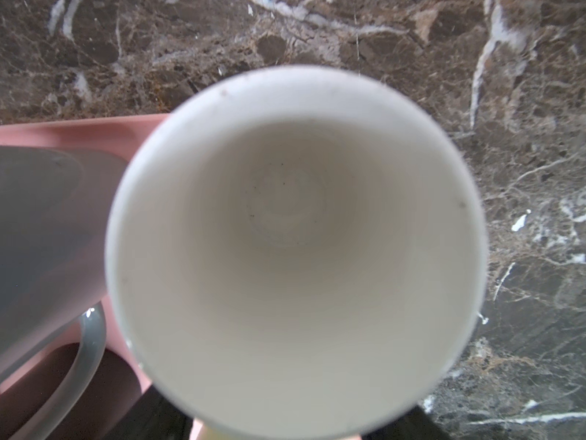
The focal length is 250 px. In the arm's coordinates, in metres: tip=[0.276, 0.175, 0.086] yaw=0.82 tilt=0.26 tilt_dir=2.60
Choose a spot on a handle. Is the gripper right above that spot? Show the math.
Handle: pixel (45, 420)
Spot straight below the gripper: (278, 271)
Offset right in the image ≈ -0.102 m
Offset up in the image ≈ -0.037 m
Image right, in the arm's axes = (cos(yaw), sin(yaw)) = (cos(0.82), sin(0.82)) = (0.682, 0.731)
Image up, in the arm's axes = (-sin(yaw), cos(yaw)) = (-0.731, 0.682)
Move = offset right · image right + offset up · image up = -0.102 · (0.682, 0.731) + (-0.037) · (-0.731, 0.682) = (-0.043, -0.100) m
Goal = tip + move = (0.276, 0.175) + (-0.043, -0.100) = (0.233, 0.075) m
Distance to move = √((-0.043)² + (-0.100)²) = 0.109 m
Lined up (within 0.02 m)? 0.109 ≥ 0.02, so no
